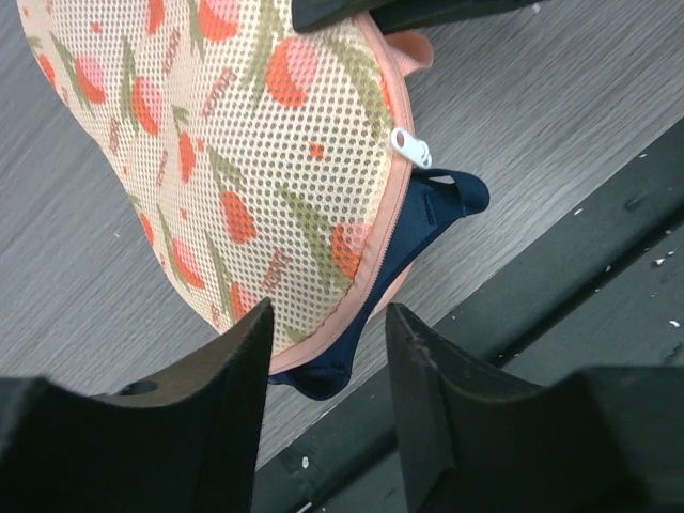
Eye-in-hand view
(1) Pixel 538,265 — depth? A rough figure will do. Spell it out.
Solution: Nine inches
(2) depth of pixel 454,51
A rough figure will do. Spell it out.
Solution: Nine inches
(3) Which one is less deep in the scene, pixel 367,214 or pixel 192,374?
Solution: Pixel 192,374
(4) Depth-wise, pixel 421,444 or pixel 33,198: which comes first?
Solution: Pixel 421,444
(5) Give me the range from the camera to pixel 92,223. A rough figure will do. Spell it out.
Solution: Eleven inches
